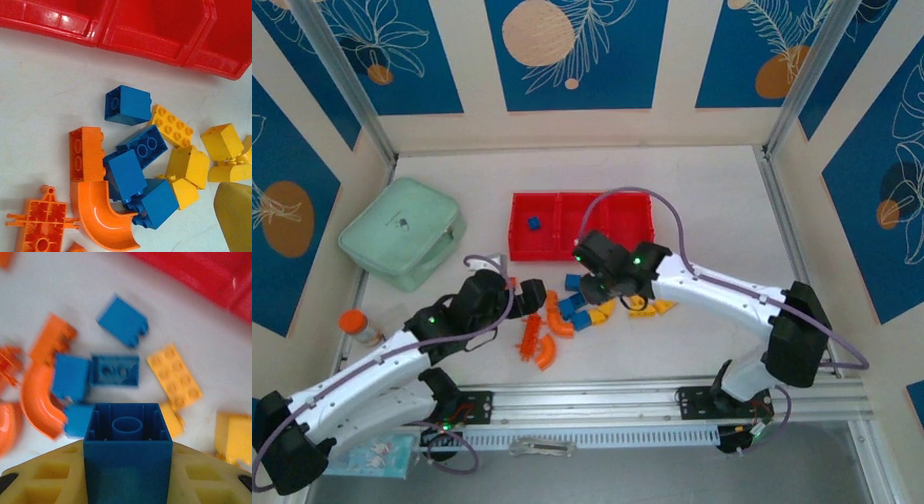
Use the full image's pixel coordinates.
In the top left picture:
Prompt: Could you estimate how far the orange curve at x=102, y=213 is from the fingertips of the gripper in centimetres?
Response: 13.8 centimeters.

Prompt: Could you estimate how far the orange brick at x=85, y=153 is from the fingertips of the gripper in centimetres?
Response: 11.1 centimeters.

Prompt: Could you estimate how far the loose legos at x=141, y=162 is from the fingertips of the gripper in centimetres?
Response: 16.2 centimeters.

